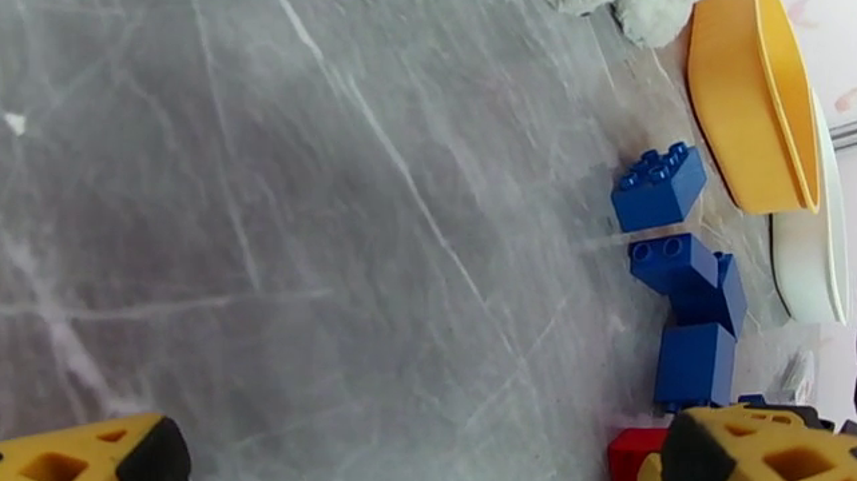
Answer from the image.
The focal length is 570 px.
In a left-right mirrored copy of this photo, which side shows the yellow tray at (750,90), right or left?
Left
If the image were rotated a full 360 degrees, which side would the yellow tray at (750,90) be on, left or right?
Right
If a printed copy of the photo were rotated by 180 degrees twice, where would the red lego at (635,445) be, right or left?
Right
